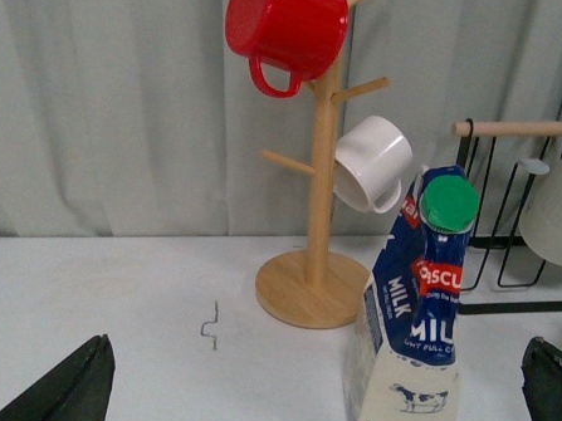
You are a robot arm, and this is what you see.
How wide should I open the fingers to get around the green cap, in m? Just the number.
0.028
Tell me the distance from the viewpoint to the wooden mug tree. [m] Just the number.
0.514
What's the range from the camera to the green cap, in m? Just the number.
0.271
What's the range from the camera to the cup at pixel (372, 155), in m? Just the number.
0.451
